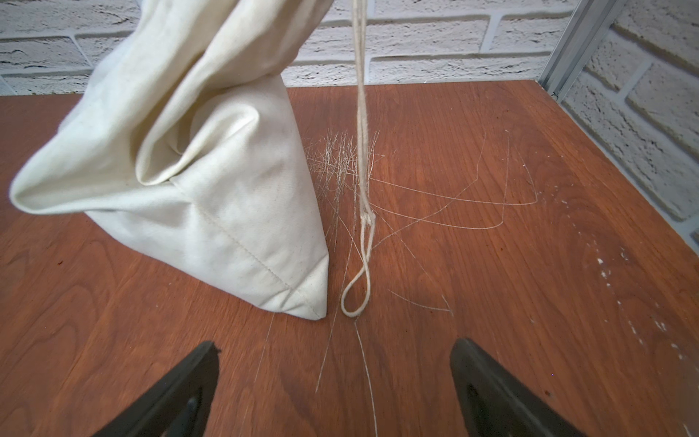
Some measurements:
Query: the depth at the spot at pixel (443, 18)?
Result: It's about 13.5 inches away.
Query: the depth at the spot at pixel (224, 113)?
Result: It's about 4.4 inches away.
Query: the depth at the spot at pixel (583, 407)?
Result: It's about 5.4 inches away.
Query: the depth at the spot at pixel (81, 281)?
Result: It's about 8.0 inches away.
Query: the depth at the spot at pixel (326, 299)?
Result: It's about 6.9 inches away.
